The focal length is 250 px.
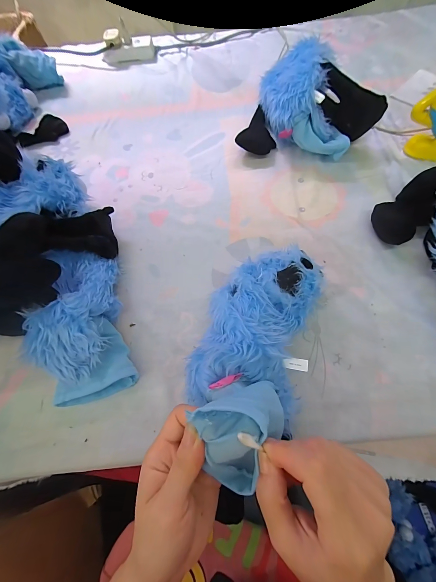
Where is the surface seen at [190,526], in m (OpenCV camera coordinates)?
(-0.018, 0.154, 0.165)

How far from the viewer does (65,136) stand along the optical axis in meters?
0.527

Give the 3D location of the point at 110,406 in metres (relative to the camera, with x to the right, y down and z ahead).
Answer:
(-0.125, 0.134, 0.293)

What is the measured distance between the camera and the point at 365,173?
0.428 meters

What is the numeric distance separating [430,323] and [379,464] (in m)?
0.201

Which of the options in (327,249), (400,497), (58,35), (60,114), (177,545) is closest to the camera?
(177,545)

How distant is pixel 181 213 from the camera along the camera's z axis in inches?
16.36

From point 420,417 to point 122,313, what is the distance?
376 mm

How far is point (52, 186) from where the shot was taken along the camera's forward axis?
0.327m

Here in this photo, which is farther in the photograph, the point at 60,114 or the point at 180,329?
the point at 60,114

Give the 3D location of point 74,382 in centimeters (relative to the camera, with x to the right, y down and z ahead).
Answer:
(-15.9, 10.2, 28.1)

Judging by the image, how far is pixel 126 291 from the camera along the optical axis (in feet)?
1.182

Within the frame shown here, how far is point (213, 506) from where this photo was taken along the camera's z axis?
200 mm

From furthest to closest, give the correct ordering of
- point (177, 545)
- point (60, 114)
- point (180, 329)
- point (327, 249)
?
1. point (60, 114)
2. point (327, 249)
3. point (180, 329)
4. point (177, 545)

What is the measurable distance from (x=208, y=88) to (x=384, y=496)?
736mm

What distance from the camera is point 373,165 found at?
43.5 cm

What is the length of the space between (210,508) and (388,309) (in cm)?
29.5

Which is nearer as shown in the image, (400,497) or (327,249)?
(327,249)

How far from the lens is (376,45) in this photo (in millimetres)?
621

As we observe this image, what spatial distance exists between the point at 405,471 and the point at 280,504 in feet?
0.992

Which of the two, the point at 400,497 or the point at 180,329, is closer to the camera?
the point at 180,329

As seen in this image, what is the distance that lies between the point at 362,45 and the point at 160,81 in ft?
1.668

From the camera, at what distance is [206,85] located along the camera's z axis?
58.2 cm
